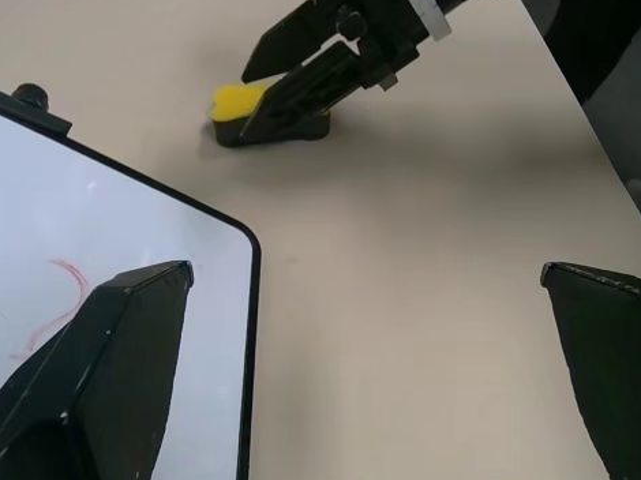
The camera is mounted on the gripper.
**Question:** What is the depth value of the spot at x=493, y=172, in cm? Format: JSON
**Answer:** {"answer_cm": 29}

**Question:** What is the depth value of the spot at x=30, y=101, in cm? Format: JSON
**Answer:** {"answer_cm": 21}

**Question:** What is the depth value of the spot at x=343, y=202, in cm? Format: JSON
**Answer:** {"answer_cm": 28}

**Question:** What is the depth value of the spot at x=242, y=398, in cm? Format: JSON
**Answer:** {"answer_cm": 21}

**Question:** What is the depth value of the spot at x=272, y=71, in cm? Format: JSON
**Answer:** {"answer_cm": 31}

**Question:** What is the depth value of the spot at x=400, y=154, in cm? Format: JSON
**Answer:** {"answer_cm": 30}

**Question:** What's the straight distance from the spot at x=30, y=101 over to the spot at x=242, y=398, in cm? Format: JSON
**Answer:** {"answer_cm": 15}

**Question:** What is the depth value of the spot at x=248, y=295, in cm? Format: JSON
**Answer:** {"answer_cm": 24}

